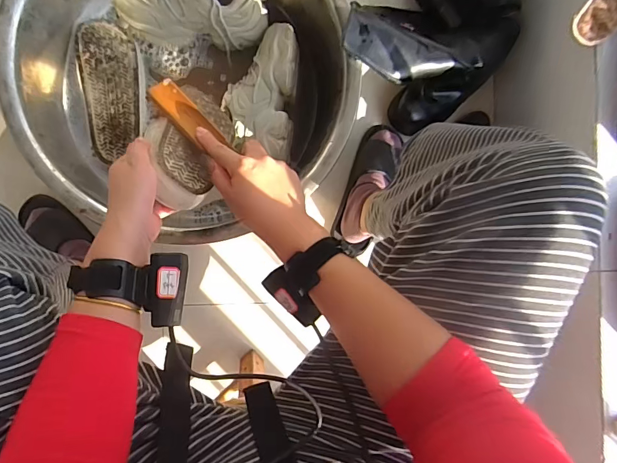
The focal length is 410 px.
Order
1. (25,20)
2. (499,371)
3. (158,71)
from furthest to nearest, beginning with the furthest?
(158,71)
(25,20)
(499,371)

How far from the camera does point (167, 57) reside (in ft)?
2.479

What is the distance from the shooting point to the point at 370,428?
15.59 inches

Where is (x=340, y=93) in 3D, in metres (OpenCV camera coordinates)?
(0.050, -0.230, 0.695)

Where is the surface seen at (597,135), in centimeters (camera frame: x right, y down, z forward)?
(44.8, -14.9, 68.4)

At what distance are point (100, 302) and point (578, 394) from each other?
733 mm

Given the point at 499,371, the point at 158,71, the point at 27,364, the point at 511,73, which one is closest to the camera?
the point at 27,364

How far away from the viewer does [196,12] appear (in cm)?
69.3

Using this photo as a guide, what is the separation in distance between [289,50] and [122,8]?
31.3 cm

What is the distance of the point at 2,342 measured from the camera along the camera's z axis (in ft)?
1.048

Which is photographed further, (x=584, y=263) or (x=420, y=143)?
(x=420, y=143)

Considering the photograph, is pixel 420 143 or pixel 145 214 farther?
pixel 420 143

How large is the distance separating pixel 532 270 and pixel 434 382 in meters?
0.120

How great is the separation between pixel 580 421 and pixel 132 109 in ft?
3.018

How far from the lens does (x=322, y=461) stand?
1.244 feet

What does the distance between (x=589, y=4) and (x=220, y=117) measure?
0.596 metres

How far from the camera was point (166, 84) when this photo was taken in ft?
1.577

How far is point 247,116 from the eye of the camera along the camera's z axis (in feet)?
2.385

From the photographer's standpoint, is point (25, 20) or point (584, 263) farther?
point (25, 20)

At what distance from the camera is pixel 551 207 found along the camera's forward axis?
0.334 metres

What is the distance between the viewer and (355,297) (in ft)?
1.182

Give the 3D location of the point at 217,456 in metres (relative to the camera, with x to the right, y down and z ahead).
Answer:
(-0.090, 0.220, 0.382)
